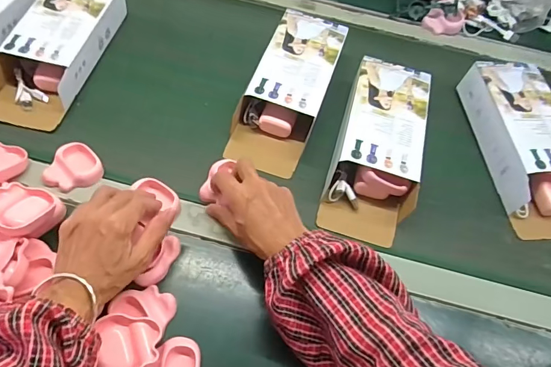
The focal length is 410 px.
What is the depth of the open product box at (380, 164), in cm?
53.1
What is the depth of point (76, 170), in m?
0.47
